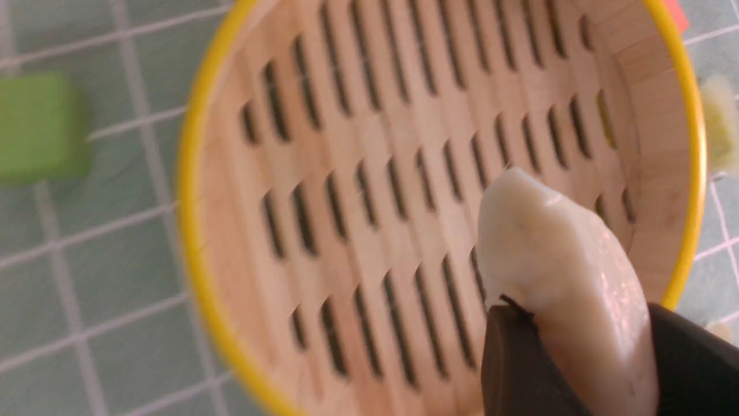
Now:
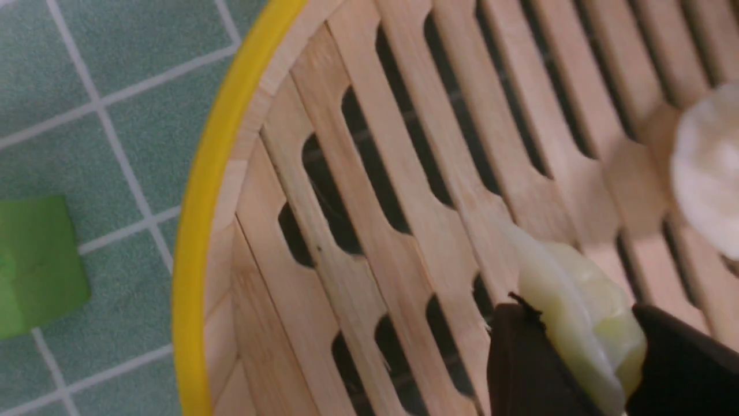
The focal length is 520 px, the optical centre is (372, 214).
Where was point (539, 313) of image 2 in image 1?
on the gripper
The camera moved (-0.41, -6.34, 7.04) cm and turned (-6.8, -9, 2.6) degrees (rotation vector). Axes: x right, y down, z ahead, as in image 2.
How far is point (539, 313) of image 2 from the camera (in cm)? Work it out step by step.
Match in image 1: it moves with the camera, so can't triangulate
Estimated depth ≈ 10.7 cm
